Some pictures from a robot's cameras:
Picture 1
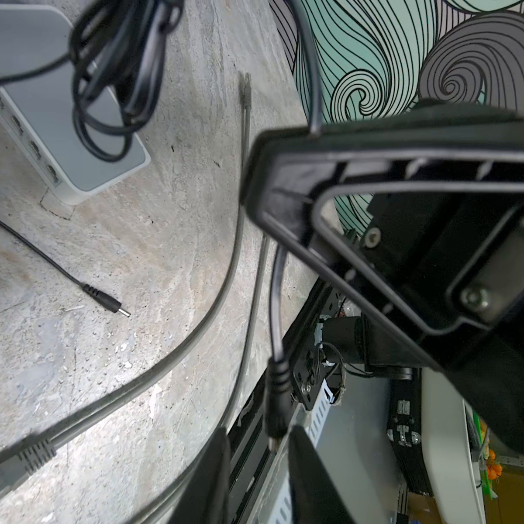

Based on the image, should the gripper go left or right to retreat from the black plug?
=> Right
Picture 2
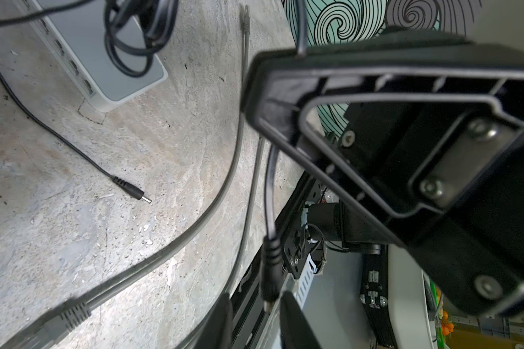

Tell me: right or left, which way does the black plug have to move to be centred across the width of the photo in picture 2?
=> Right
